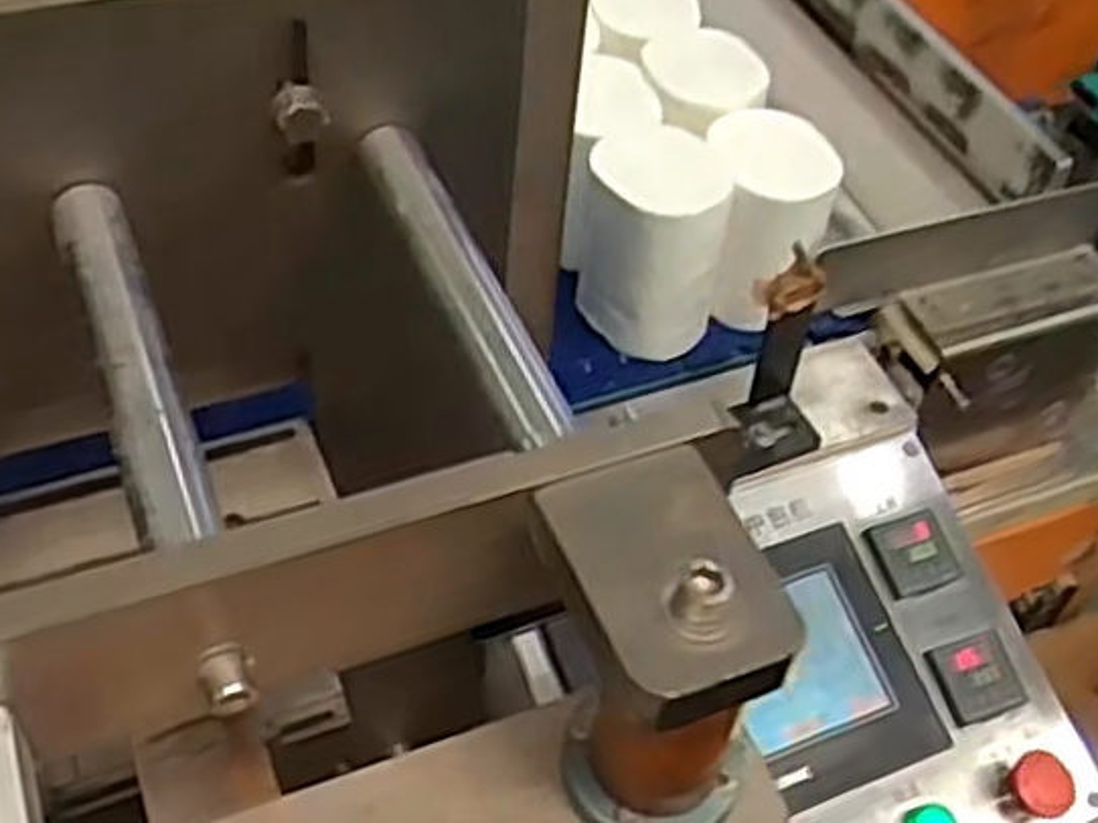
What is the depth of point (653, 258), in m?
0.81
